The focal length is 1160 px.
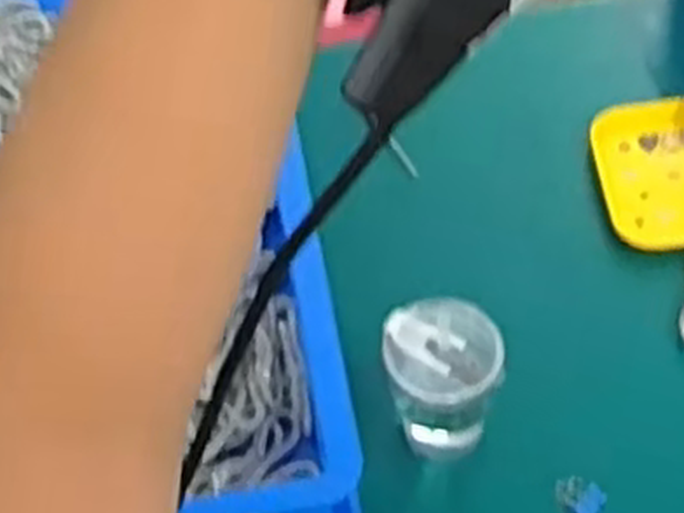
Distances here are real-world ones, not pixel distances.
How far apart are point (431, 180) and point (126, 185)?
2.281 feet

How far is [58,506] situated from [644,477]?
0.624 meters

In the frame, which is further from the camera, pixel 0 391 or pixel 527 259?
pixel 527 259

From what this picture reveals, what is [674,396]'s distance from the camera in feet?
2.680

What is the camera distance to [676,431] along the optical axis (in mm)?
805

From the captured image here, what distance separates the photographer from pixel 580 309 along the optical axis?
864mm

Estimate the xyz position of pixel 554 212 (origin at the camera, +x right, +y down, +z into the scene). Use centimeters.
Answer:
(16.7, -3.5, 90.4)

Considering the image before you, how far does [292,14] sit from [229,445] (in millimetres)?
575

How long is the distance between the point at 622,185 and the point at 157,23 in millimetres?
711

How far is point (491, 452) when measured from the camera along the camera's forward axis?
820 millimetres

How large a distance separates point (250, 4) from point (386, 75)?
0.123 feet

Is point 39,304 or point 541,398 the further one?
point 541,398

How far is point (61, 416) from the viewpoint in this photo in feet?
0.809

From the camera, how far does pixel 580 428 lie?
2.705ft

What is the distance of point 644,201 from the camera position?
88.6 cm

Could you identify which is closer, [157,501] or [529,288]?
[157,501]

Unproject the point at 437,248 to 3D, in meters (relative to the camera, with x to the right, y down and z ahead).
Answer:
(0.075, -0.006, 0.902)

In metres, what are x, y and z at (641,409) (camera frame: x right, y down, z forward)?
(0.216, 0.110, 0.818)

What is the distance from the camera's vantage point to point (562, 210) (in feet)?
2.966

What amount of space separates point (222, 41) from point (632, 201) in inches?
27.43

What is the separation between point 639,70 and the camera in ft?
3.219
